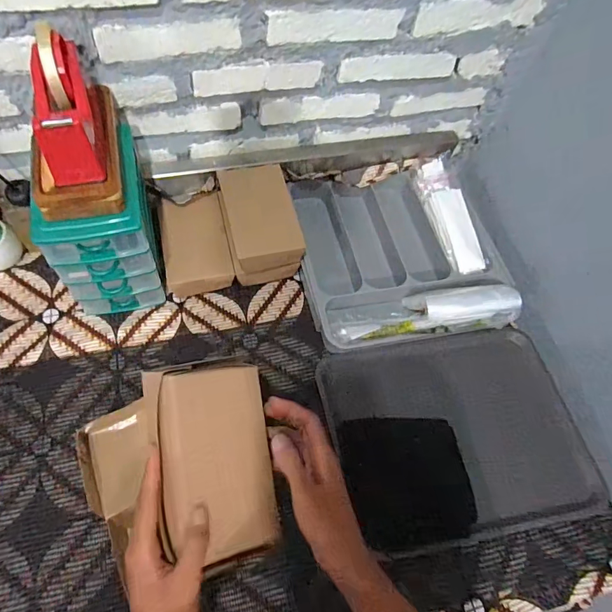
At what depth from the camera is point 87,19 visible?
49.9 cm

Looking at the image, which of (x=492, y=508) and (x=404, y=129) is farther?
(x=404, y=129)

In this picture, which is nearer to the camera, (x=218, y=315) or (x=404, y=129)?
(x=218, y=315)

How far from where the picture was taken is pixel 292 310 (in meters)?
0.712

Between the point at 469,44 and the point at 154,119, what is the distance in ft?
1.624

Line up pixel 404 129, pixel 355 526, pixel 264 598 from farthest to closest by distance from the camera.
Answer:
pixel 404 129 → pixel 264 598 → pixel 355 526

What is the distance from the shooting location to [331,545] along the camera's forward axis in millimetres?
357

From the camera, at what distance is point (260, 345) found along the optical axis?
67.3cm

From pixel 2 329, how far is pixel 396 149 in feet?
2.497

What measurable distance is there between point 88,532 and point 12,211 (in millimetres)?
490

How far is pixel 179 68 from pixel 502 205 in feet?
2.063

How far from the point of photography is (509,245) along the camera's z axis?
864mm

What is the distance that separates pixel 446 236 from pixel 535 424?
325mm

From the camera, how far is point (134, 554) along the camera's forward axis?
0.323 meters

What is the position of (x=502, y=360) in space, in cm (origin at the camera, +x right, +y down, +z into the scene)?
(30.3, 8.8, 69.7)

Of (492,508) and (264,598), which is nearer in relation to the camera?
(264,598)

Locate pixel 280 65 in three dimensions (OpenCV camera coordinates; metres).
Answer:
(-0.041, -0.350, 0.627)

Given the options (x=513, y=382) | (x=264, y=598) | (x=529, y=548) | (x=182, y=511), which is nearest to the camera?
(x=182, y=511)

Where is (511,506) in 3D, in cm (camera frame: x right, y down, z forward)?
(28.2, 28.4, 61.6)

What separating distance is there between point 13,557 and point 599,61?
104.8 cm

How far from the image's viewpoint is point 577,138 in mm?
727

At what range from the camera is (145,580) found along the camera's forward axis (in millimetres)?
315

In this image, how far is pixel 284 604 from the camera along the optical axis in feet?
1.680
